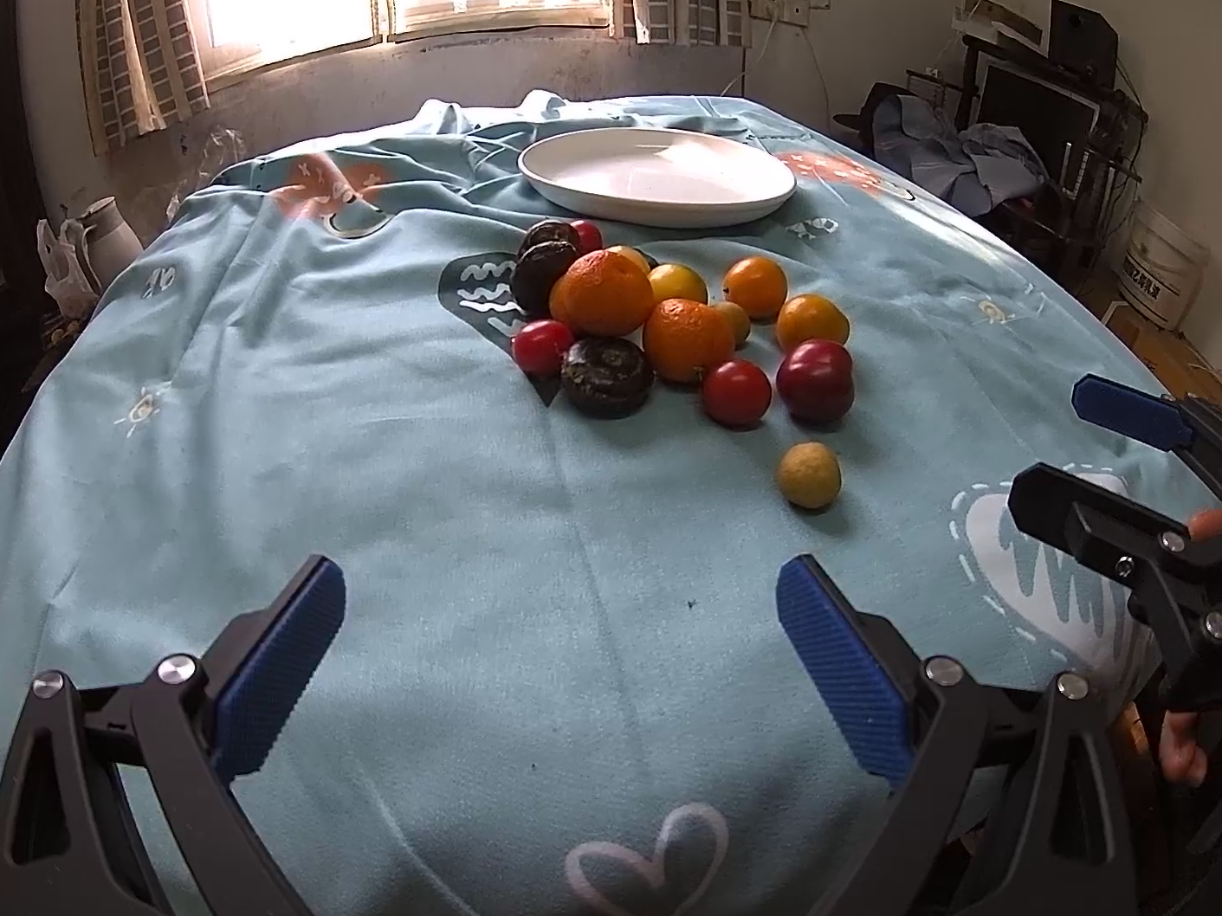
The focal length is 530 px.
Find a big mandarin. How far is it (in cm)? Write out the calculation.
Location: (686, 339)
Edge pixels: (661, 301), (708, 371)
Size in the image = √((708 − 661)² + (371 − 301)²) = 84 px
Physical size ≈ 4.0 cm
Depth = focal length × physical size ÷ size in the image = 530 × 4.0 ÷ 84 = 25.2 cm
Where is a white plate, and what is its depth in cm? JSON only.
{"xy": [643, 175], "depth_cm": 49.3}
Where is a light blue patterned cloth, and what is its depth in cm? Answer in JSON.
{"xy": [560, 750], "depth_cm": 12.5}
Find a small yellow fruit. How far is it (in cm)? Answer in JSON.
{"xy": [806, 476], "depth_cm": 19.1}
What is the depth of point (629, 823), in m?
0.105
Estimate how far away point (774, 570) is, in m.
0.176
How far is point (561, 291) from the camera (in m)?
0.264
